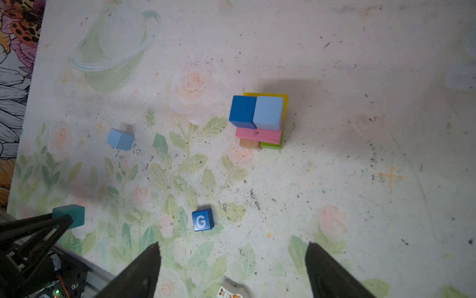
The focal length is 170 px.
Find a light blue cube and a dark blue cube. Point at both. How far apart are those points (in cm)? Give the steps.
Light blue cube: at (270, 104), depth ≈ 18.7 cm
Dark blue cube: at (243, 103), depth ≈ 19.7 cm
Difference across the image ≈ 2.9 cm
Depth difference = 19.7 - 18.7 = 1.0 cm
Total distance = √(difference across the image² + depth difference²) = √(2.9² + 1.0²) = 3.1 cm
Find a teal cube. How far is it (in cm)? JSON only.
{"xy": [75, 210], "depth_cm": 27.6}
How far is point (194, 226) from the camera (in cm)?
27.3
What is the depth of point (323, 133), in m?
0.237
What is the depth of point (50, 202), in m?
0.414
